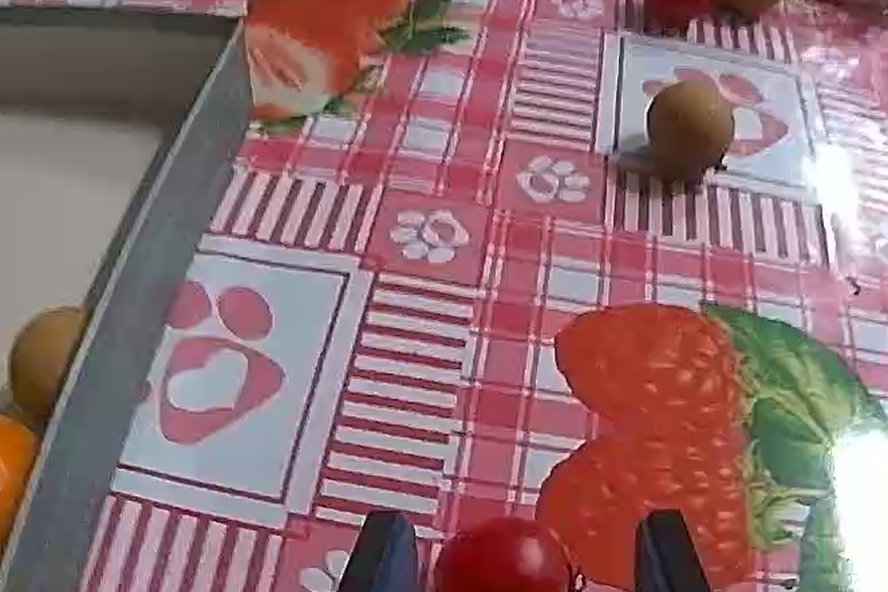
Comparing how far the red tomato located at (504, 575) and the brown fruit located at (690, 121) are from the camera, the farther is the brown fruit.
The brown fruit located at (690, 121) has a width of 24 mm.
